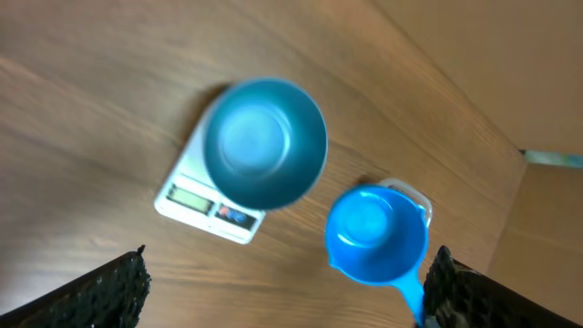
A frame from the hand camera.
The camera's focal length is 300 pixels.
Need depth of the scale near (189,201) from the camera.
0.416 m
Is the scale near (189,201) found on the right side of the jaws from the camera's view? (Y/N)
N
